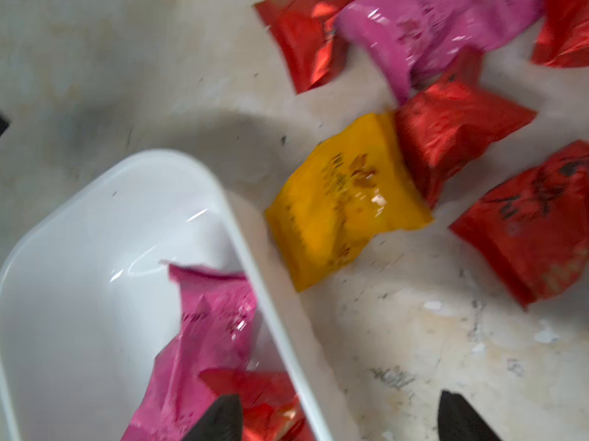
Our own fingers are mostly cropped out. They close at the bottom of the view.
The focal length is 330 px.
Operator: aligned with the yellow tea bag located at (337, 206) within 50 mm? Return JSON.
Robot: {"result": true}
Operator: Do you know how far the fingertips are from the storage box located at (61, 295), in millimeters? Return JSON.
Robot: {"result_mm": 202}
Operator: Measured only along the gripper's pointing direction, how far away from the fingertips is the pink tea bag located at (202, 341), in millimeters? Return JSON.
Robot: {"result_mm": 71}
